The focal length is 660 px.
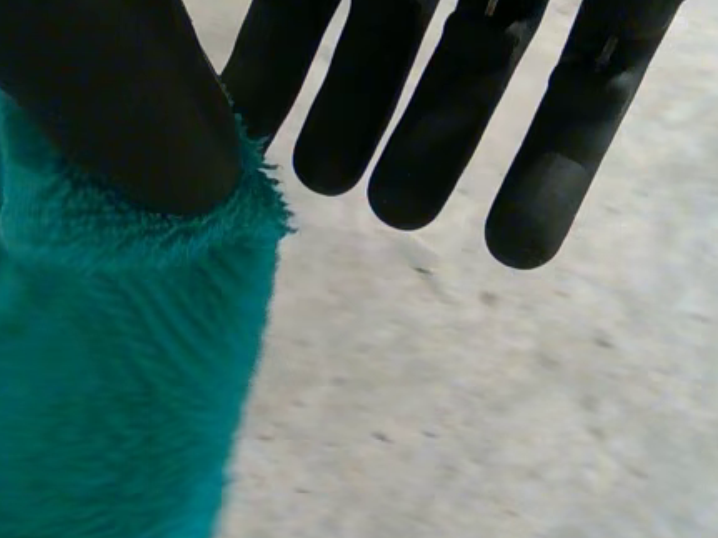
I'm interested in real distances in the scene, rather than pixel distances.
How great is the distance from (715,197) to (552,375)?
9.51 inches

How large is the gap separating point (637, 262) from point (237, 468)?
1.309 feet

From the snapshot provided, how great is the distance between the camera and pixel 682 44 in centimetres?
66.5

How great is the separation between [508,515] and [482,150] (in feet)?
1.047

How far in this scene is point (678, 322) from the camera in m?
0.608

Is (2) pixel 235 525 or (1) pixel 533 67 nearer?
(2) pixel 235 525

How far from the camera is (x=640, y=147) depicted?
2.090 ft

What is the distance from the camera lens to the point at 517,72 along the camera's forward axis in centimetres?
63.8

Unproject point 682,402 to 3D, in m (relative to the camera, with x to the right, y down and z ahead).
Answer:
(0.283, 0.117, 0.593)

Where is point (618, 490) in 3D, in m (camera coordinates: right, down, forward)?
(0.219, 0.187, 0.571)

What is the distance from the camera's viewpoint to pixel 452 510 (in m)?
0.548

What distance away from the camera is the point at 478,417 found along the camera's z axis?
1.857ft

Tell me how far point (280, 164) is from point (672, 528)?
0.457 meters

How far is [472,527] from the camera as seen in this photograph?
21.57 inches

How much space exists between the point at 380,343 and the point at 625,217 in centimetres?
26.1

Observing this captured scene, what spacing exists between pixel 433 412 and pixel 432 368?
3.6 cm

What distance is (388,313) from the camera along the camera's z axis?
1.878 feet

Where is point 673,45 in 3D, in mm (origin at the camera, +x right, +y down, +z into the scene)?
(314, -223, 663)

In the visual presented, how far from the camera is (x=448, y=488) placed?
0.551 m
